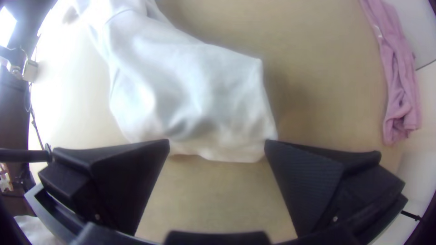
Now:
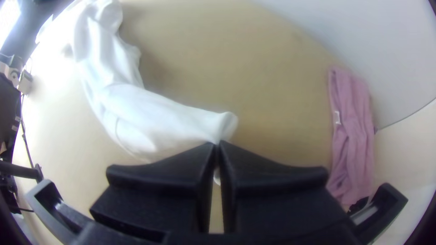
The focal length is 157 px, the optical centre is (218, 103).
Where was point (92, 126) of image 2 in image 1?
[99, 67]
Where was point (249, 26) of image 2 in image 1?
out of view
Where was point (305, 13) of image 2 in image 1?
out of view
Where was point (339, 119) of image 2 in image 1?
[381, 33]
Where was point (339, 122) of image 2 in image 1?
[381, 36]
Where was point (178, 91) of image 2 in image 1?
[201, 0]
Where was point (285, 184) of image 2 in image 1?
on the gripper
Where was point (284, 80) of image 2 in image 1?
out of view
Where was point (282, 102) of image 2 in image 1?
[321, 7]
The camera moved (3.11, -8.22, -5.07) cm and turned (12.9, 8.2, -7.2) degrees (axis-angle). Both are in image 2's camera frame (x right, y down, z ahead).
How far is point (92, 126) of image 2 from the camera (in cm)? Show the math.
Same point in image 1: (99, 67)
Lens distortion: too large to triangulate
Depth by eye: about 21.5 cm
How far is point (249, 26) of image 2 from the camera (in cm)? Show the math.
Same point in image 1: out of view, so can't triangulate
Depth by eye: about 32.8 cm
